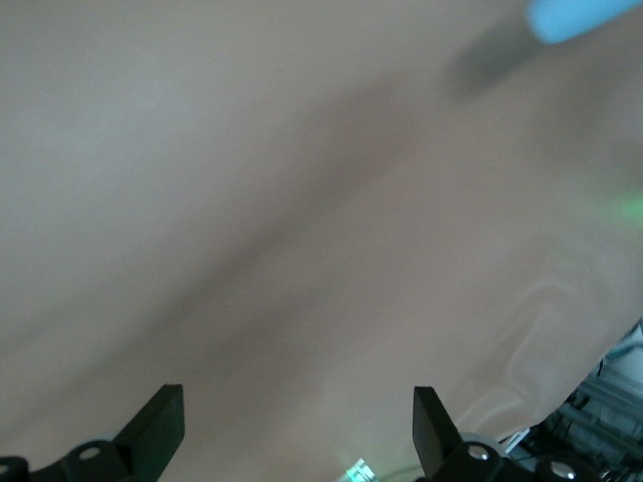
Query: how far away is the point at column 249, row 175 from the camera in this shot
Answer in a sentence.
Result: The depth is 50.6 centimeters.
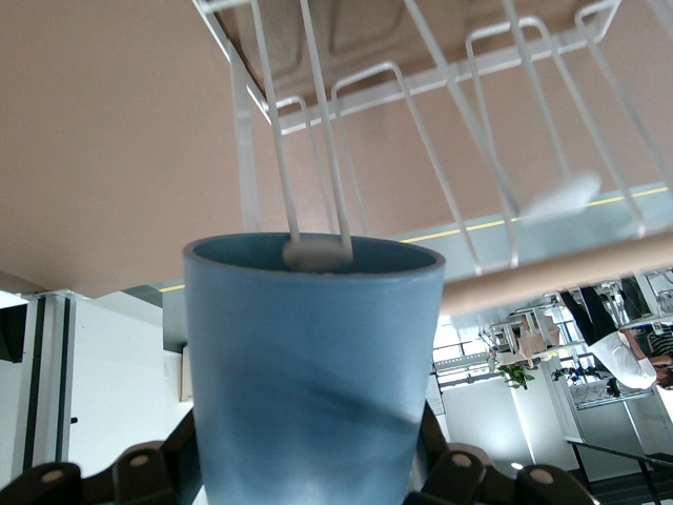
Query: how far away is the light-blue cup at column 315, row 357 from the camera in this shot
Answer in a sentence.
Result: The depth is 9.0 centimeters.
